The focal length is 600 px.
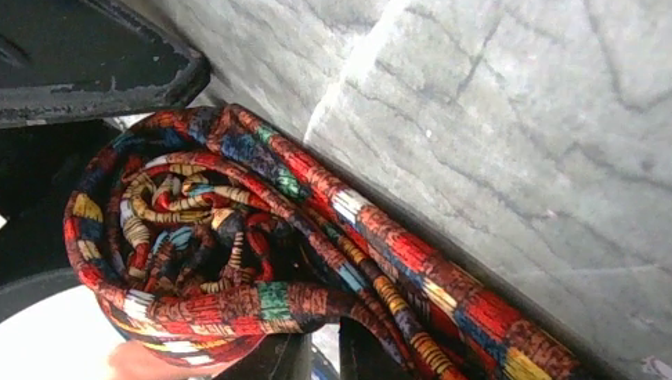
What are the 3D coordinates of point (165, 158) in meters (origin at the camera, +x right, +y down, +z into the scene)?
(-0.038, -0.007, 0.137)

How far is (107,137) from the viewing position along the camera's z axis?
0.23 metres

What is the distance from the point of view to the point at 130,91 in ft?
0.41

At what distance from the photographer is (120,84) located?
0.13m

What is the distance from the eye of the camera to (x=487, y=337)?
8.3 cm

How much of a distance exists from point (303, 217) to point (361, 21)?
0.175 ft

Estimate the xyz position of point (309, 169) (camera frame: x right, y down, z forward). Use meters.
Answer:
(-0.005, -0.004, 0.111)

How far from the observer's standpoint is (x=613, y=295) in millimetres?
62

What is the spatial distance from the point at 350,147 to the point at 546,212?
0.04 metres

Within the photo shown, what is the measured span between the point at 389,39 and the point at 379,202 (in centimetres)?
4.0

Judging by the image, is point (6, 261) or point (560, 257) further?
point (6, 261)

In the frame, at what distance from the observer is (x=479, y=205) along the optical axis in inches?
2.90

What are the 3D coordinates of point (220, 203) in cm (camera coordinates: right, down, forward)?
(-2.5, 0.3, 12.9)

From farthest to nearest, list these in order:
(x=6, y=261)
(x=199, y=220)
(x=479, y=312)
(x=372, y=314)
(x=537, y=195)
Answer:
(x=6, y=261), (x=199, y=220), (x=372, y=314), (x=479, y=312), (x=537, y=195)

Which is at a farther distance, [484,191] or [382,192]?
[382,192]

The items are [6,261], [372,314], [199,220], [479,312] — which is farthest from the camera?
[6,261]

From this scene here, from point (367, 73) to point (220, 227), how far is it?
0.202 ft

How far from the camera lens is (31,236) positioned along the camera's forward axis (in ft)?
0.67

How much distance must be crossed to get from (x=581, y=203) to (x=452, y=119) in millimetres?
17

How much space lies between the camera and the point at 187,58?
0.421ft

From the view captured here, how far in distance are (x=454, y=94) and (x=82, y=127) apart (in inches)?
7.54

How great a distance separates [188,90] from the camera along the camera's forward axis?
0.423ft

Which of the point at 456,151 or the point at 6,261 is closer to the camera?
the point at 456,151
